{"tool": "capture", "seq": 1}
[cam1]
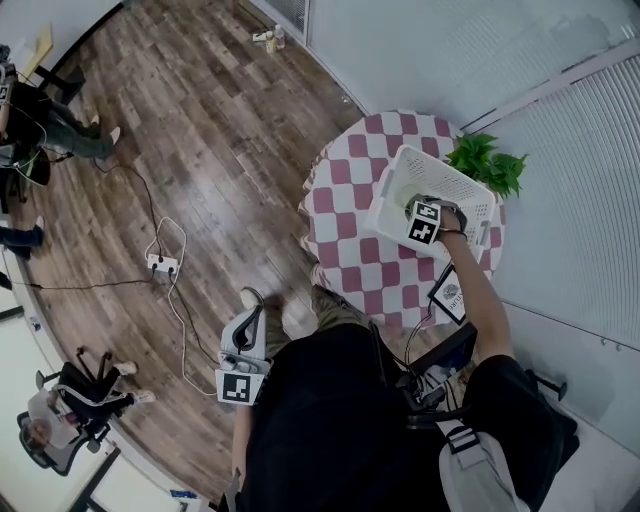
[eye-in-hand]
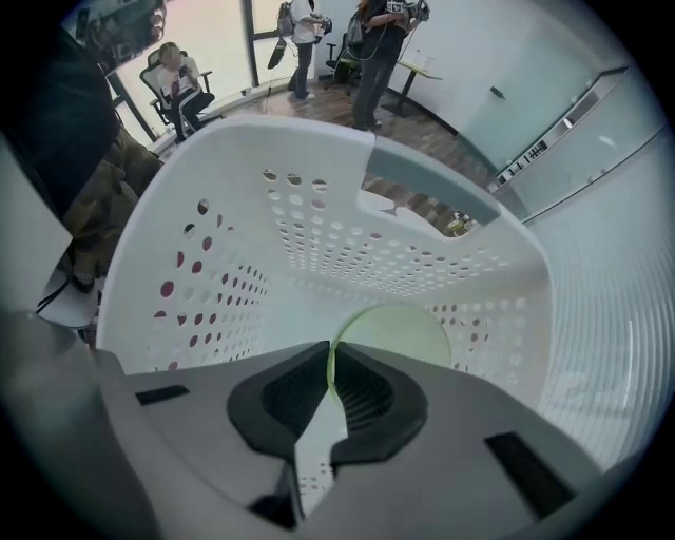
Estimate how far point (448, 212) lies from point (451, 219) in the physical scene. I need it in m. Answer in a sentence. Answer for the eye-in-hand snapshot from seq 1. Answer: The 3D distance between point (451, 219) and point (448, 212) comes to 0.08 m.
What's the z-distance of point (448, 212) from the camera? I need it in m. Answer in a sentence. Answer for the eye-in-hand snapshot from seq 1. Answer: The camera is separated from point (448, 212) by 1.33 m.
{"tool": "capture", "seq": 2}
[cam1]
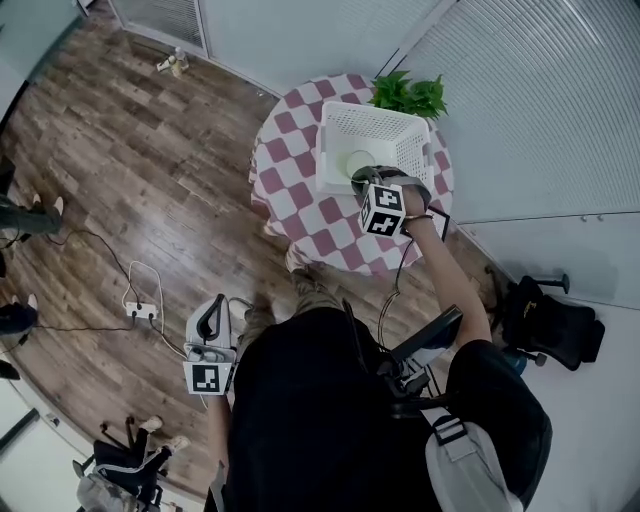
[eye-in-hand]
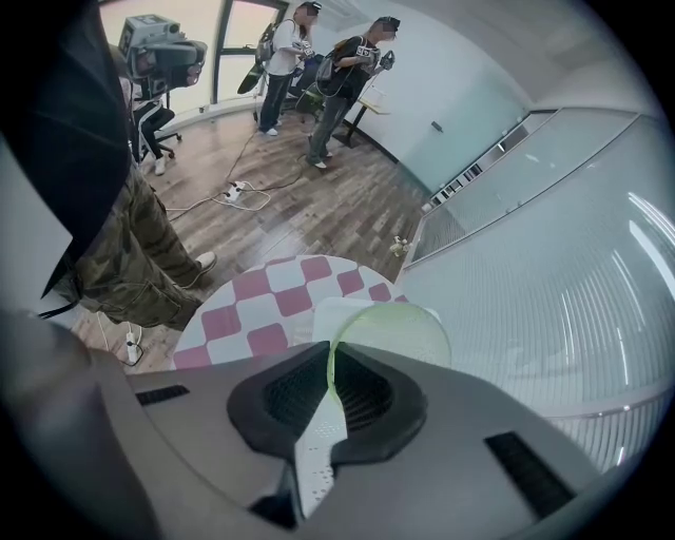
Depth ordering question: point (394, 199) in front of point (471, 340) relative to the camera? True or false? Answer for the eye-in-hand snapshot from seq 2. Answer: false
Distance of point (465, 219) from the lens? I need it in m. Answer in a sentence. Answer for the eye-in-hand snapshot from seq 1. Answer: The estimated depth of point (465, 219) from the camera is 1.10 m.
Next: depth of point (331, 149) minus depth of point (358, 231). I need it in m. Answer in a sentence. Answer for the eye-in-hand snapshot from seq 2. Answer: Relative to point (358, 231), point (331, 149) is further back by 0.47 m.
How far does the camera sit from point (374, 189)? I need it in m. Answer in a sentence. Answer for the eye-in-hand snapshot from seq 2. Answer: The scene depth at point (374, 189) is 2.08 m.
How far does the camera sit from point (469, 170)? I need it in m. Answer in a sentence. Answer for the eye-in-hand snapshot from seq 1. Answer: Measured from the camera, point (469, 170) is 1.65 m away.
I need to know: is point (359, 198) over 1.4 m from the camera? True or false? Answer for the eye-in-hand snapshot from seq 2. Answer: true
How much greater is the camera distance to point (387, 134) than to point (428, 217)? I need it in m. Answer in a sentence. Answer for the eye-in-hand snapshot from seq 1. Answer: Relative to the camera, point (387, 134) is deeper than point (428, 217) by 0.30 m.
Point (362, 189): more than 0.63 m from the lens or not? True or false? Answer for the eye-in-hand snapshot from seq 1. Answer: true
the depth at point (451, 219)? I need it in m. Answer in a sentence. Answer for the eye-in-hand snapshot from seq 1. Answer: The camera sees point (451, 219) at a depth of 1.31 m.
